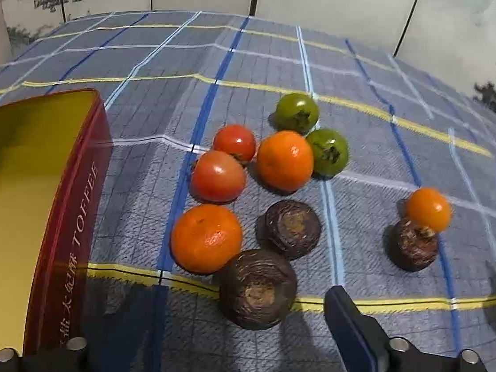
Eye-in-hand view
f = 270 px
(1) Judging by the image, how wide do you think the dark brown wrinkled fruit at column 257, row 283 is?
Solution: I'd say 3.8 centimeters.
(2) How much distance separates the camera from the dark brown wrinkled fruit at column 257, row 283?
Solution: Depth: 12.5 centimeters.
